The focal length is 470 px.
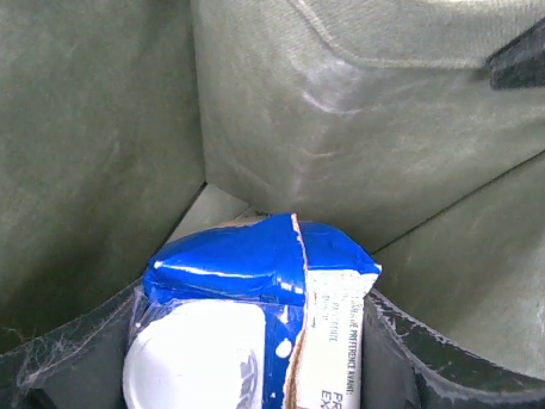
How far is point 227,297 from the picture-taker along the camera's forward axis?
11.5 cm

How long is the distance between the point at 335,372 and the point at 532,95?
9.5 centimetres

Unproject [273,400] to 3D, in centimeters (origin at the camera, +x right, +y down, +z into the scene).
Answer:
(0.0, 4.5, 10.7)

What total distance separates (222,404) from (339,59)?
89mm

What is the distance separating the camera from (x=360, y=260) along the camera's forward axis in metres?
0.12

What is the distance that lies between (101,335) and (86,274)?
14.1cm

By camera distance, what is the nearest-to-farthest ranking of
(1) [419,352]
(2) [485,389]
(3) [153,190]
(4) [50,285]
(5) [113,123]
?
(2) [485,389] < (1) [419,352] < (5) [113,123] < (4) [50,285] < (3) [153,190]

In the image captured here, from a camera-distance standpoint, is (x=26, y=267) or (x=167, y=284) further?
(x=26, y=267)

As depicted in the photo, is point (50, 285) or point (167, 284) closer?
point (167, 284)

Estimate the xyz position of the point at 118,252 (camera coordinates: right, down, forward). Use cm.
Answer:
(-8.2, 2.5, 24.7)

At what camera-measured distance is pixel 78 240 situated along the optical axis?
195 mm

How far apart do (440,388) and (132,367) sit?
6.7 cm

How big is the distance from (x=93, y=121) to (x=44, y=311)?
0.11 meters

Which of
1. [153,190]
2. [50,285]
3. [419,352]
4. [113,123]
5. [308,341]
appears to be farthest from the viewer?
[153,190]

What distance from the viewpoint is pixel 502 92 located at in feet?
0.42

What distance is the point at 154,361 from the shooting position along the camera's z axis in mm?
102

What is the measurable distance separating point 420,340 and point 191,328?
0.05m

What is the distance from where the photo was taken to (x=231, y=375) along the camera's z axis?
0.325 feet

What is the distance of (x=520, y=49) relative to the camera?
0.11 metres

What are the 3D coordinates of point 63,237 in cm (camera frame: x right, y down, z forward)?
(-8.3, 1.3, 18.4)

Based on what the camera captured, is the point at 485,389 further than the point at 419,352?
No

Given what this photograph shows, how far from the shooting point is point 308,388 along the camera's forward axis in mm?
106

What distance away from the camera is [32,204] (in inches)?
5.94
